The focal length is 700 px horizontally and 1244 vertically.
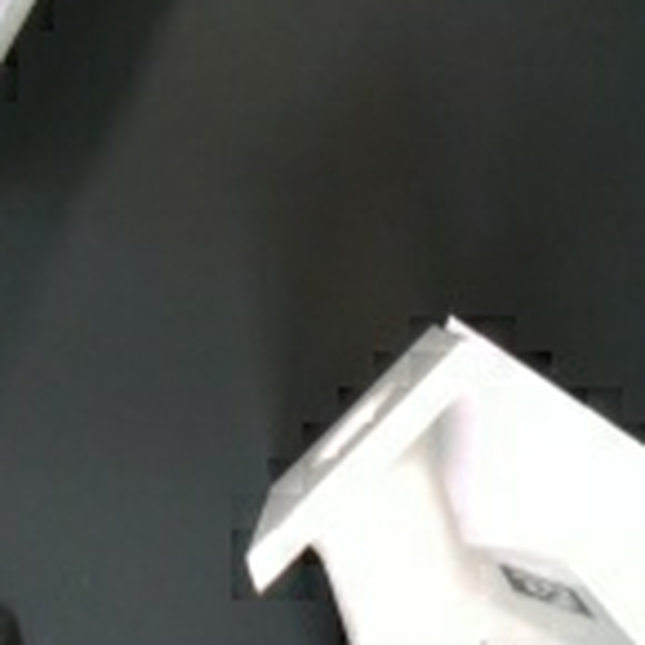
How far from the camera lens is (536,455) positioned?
0.21m

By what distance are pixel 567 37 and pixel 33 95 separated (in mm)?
148

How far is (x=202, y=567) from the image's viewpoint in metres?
0.21

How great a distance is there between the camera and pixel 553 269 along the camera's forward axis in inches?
8.26

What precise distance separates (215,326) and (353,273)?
1.61 inches

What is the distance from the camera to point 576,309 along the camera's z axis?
0.21m

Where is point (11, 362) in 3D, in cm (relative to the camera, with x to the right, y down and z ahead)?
(-8.8, 0.6, 19.7)

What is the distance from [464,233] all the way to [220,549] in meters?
0.09

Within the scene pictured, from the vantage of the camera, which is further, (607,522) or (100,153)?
(607,522)

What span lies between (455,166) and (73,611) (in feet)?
0.44

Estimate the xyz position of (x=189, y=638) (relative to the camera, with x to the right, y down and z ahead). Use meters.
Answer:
(-0.041, 0.054, 0.215)

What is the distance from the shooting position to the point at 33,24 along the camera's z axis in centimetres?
18.5

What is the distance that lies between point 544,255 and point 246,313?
0.290 feet

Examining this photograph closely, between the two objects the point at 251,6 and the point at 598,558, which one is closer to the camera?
the point at 251,6

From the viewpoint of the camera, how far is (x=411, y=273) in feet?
0.67

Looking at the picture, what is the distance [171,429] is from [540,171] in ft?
0.38

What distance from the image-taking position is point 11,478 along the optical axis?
0.20m

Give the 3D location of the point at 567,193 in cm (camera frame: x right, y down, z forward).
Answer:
(7.2, -2.1, 20.7)

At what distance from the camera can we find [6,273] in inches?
7.61

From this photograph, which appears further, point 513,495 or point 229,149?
point 513,495

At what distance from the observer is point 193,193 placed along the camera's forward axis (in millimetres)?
196
